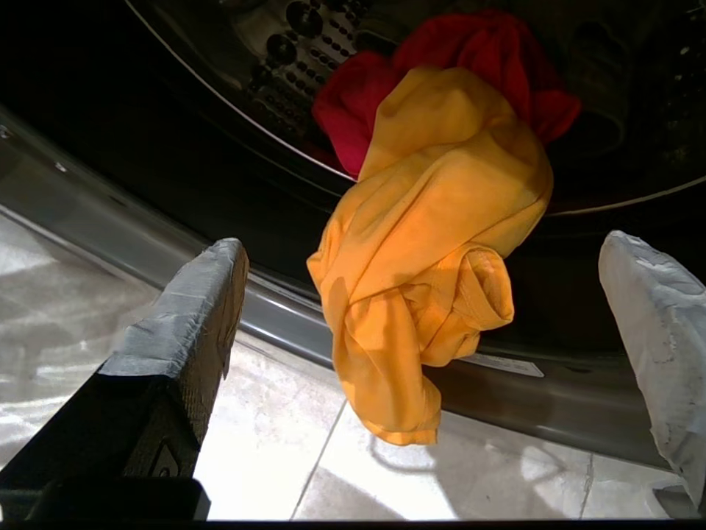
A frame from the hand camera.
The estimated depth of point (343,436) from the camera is 64.9 cm.
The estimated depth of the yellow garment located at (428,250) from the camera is 25.6 cm.
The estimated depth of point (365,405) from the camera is 30.2 cm.
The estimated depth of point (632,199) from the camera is 26.2 cm.
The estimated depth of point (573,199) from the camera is 29.5 cm.
